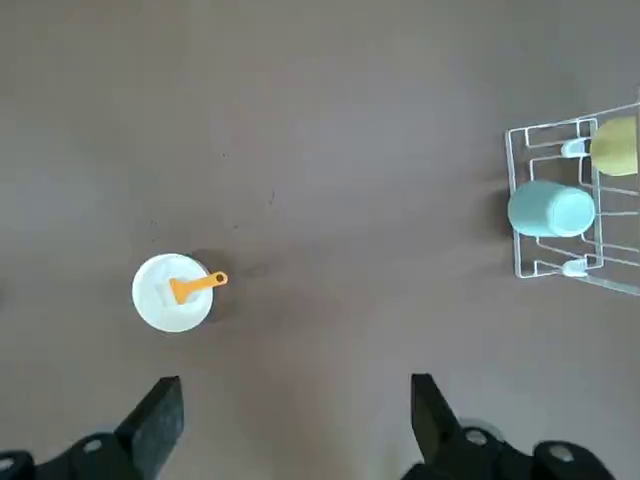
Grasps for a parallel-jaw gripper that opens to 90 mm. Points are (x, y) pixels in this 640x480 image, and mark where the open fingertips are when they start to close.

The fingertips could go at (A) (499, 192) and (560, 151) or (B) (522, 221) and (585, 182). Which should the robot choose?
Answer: B

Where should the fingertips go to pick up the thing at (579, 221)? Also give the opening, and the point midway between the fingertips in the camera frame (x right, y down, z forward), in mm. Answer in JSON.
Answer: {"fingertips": [[550, 243], [560, 177]], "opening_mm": 81, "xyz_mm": [290, -38, 475]}

